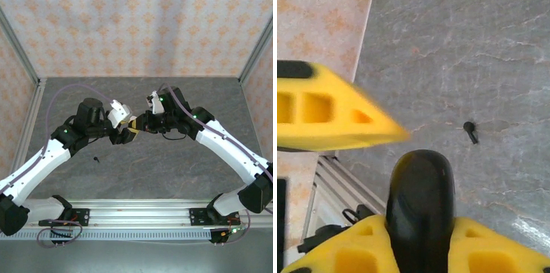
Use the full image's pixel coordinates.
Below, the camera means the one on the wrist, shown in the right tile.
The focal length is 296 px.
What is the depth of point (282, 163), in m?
0.68
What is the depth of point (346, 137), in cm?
9.9
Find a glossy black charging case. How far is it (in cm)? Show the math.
Position in the image: (418, 179)
Opposite edges: (386, 227), (452, 227)
Size in pixels = 452 − 386 = 66 px
Physical size ≈ 1.8 cm
Depth = focal length × physical size ÷ size in pixels = 296 × 1.8 ÷ 66 = 8.1 cm
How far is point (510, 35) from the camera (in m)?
0.37
